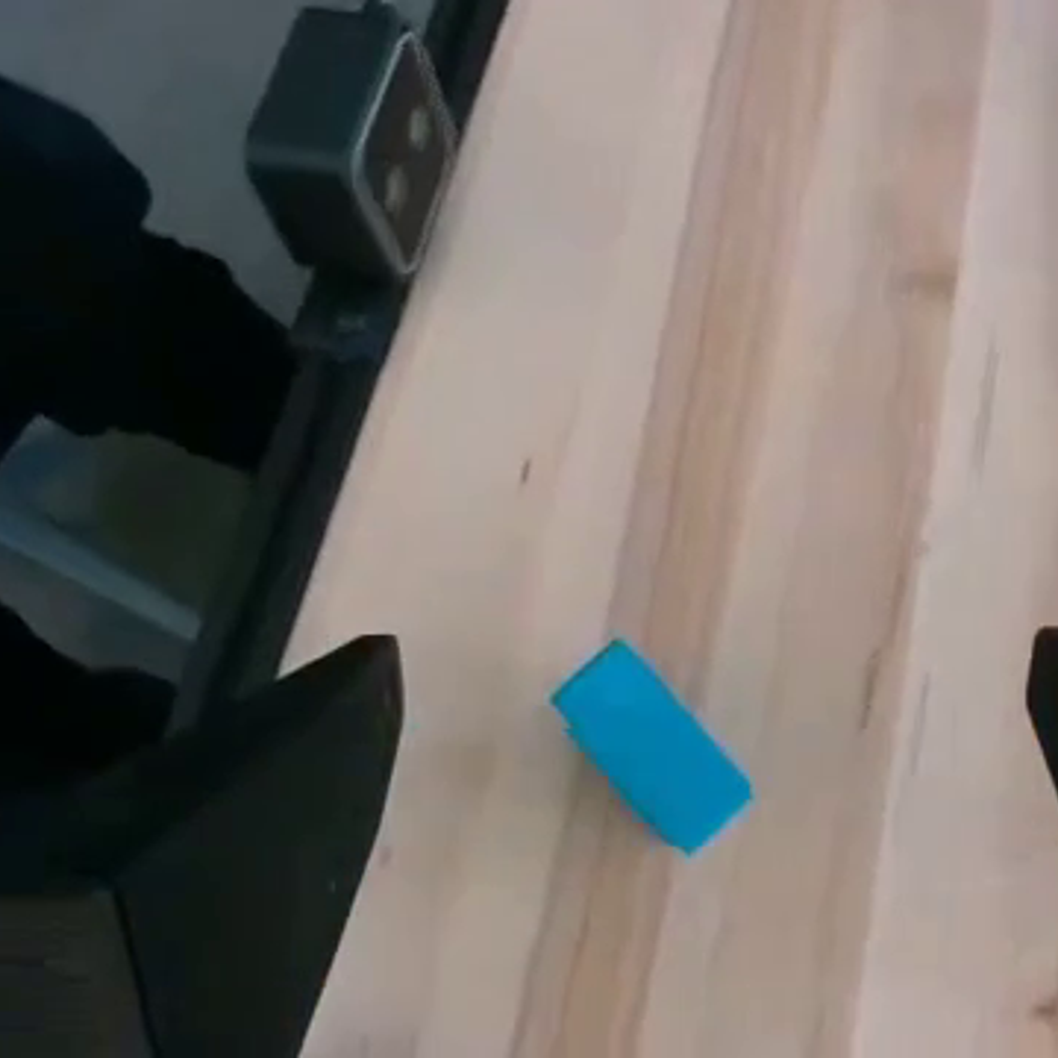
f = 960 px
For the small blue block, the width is 18 mm.
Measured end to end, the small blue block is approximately 35 mm.
